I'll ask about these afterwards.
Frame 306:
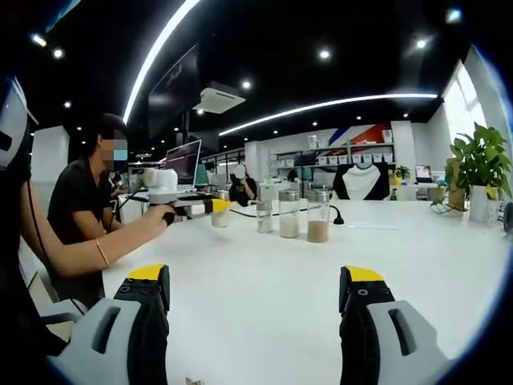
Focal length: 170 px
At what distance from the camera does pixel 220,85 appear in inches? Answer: 102.2 in
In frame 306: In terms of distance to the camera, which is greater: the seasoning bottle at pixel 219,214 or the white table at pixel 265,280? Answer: the seasoning bottle
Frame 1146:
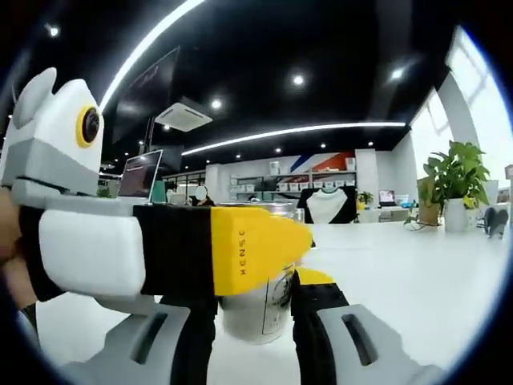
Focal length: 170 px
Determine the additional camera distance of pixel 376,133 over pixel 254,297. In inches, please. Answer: 144.5 in
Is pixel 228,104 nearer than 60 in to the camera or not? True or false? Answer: false
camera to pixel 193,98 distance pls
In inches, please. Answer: 109.6 in
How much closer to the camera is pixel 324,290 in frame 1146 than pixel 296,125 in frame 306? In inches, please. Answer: 207.0 in
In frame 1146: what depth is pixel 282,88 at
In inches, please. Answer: 103.1 in
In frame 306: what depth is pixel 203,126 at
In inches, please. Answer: 187.4 in
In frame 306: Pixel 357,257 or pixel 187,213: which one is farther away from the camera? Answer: pixel 187,213
